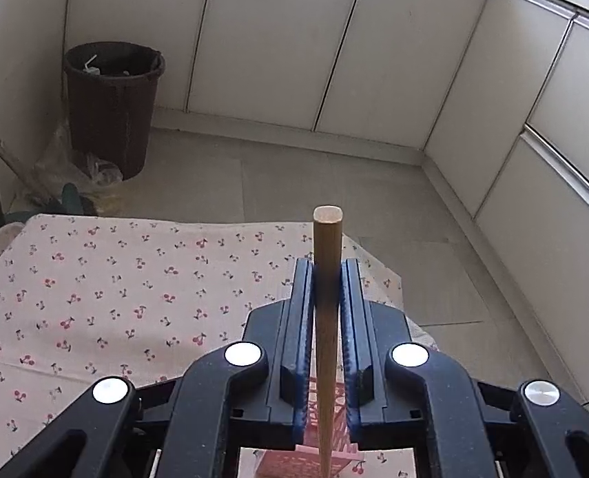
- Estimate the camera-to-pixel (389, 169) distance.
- In camera coordinates, pixel (389, 169) has a depth of 56 in.
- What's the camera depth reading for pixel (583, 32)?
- Pixel (583, 32) appears at a camera distance of 28 in.
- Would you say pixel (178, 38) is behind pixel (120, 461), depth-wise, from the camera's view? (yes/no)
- Yes.
